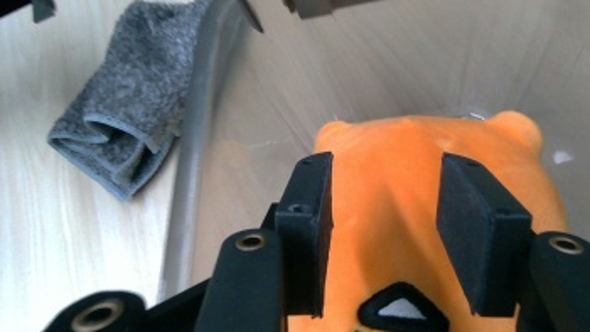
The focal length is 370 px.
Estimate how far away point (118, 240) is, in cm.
26.6
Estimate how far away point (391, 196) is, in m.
0.120
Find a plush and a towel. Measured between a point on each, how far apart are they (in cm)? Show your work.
Plush: pixel (396, 307), depth ≈ 9.5 cm
Towel: pixel (118, 93), depth ≈ 24.6 cm
Difference in the image plane ≈ 18.7 cm
Depth difference = 24.6 − 9.5 = 15.1 cm
Straight-line distance = √(difference in the image plane² + depth difference²) = √(18.7² + 15.1²) = 24.0 cm
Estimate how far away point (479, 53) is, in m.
0.209
